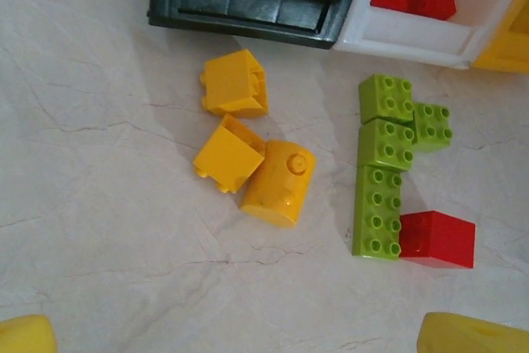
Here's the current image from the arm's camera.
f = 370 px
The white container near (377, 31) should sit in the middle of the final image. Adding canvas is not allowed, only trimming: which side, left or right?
left

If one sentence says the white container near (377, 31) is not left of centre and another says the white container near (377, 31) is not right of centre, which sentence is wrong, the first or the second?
the second

